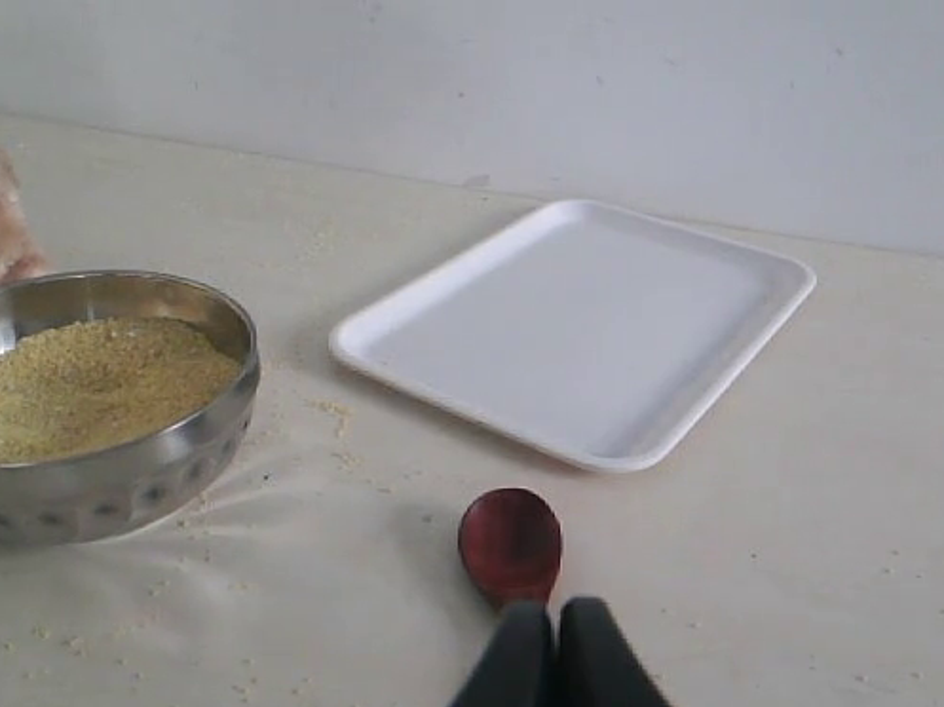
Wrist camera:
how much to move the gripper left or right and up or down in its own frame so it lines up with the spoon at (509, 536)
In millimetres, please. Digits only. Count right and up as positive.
-18, -105
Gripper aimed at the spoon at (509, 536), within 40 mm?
No
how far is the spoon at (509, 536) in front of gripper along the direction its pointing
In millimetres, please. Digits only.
234
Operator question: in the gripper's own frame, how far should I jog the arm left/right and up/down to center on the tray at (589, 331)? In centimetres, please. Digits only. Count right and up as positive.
2.1, -6.9
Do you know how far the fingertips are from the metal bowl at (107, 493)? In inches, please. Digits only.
10.3
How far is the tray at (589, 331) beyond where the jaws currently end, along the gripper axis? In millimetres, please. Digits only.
416
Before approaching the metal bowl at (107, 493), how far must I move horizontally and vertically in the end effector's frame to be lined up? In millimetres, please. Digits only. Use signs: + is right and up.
-156, -68
